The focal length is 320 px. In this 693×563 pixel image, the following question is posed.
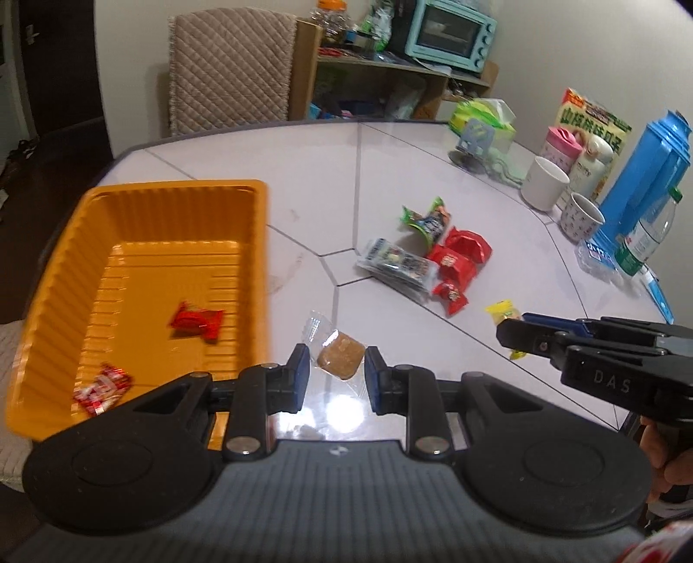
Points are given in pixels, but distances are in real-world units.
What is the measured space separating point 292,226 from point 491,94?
1.399m

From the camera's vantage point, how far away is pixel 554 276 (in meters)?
0.426

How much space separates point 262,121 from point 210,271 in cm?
96.7

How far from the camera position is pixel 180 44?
2.484 feet

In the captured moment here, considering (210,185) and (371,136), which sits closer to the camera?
(210,185)

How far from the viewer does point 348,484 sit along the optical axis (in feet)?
0.164

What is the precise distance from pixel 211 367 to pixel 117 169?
1.290 ft

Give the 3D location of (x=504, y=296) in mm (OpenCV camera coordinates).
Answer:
(216, 30, 378)

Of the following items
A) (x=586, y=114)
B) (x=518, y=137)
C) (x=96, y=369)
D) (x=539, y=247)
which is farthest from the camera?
(x=518, y=137)

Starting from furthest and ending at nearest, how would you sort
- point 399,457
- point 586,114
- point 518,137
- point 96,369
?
point 518,137
point 586,114
point 96,369
point 399,457

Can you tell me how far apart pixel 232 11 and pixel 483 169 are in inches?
36.67

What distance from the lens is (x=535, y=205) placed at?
542mm

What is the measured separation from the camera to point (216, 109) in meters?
0.981

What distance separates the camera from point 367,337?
1.016 ft

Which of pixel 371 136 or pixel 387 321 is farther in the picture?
pixel 371 136

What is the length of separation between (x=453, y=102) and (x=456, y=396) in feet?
4.784

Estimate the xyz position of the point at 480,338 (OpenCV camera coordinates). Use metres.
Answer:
(0.159, 0.072, 0.329)

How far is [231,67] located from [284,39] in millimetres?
209

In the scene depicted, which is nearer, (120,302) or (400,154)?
(120,302)

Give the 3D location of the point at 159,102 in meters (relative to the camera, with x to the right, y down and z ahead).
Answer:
(-0.747, -0.716, 1.061)

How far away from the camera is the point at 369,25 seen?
1076 mm

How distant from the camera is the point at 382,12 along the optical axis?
0.994m

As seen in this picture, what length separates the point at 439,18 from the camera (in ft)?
3.170
